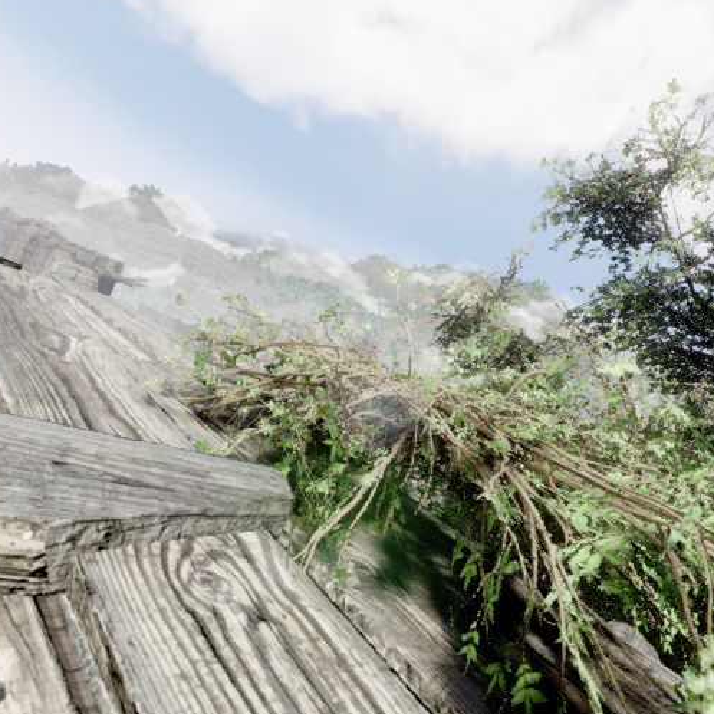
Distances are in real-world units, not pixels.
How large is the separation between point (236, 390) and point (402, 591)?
117 cm

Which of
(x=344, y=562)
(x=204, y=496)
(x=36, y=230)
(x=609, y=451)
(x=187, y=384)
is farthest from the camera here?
(x=36, y=230)

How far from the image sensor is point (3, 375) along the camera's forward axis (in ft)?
5.54

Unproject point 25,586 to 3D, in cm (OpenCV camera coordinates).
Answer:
(-63, 44, 97)

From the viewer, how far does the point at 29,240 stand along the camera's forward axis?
922 inches

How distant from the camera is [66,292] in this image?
4720 mm

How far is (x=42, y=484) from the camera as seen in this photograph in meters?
1.10

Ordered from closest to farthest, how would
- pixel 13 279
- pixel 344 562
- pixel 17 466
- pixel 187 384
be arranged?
pixel 17 466
pixel 344 562
pixel 187 384
pixel 13 279

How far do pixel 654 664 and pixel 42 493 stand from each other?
2.06 m

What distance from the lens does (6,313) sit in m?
2.34

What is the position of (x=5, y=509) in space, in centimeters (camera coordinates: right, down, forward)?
(-67, 29, 96)

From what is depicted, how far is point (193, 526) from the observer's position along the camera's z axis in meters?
1.25

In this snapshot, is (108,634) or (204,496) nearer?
(108,634)

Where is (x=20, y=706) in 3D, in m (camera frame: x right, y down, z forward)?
(-0.51, 0.53, 0.78)

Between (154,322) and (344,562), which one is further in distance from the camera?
(154,322)

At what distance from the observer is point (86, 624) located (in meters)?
0.94

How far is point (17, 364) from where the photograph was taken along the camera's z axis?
1832mm

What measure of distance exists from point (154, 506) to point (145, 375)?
1.46 meters

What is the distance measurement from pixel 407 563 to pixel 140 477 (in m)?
0.96

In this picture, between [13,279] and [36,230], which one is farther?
[36,230]

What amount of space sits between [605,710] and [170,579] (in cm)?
124

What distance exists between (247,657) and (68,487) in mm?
558

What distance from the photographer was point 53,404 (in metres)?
1.64
